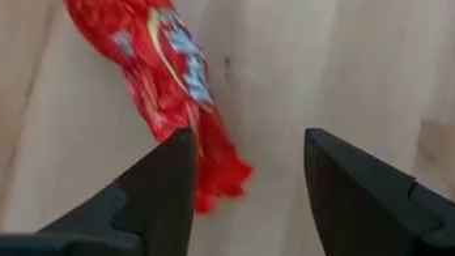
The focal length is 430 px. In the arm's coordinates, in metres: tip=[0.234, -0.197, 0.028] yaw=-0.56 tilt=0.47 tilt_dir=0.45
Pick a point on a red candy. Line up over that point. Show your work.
Red candy: pixel (153, 58)
Going straight down, the gripper lands at: (227, 136)
Gap right in the picture: about -0.023 m
Gap up in the picture: about 0.024 m
Picture right, in the arm's axes = (cos(yaw), sin(yaw)) = (cos(-0.56), sin(-0.56)) = (0.847, -0.531)
Picture up, in the arm's axes = (-sin(yaw), cos(yaw)) = (0.531, 0.847)
Move = gap right * picture right + gap up * picture up = -0.023 * (0.847, -0.531) + 0.024 * (0.531, 0.847) = (-0.007, 0.033) m
Target = tip + move = (0.234, -0.197) + (-0.007, 0.033) = (0.227, -0.164) m
Distance to move = sqrt((-0.007)^2 + 0.033^2) = 0.034 m
Lined up before the move (within 0.02 m)? 0.034 >= 0.02, so no
